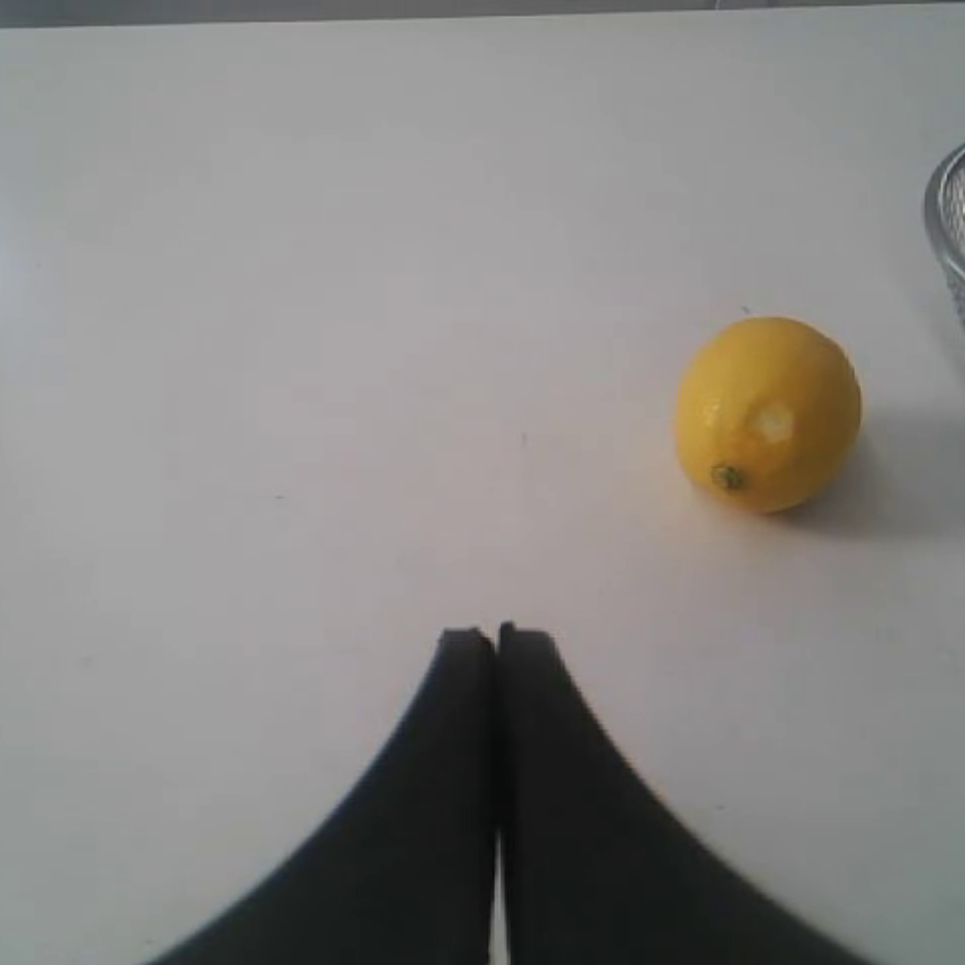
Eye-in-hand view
[request] how far left-right is the yellow lemon relative to the hand
A. 81 mm right B. 81 mm left
[reply] A
[request] Estimate how much forward motion is left before the fingertips come level with the yellow lemon.
A. 170 mm B. 40 mm C. 82 mm
[reply] A
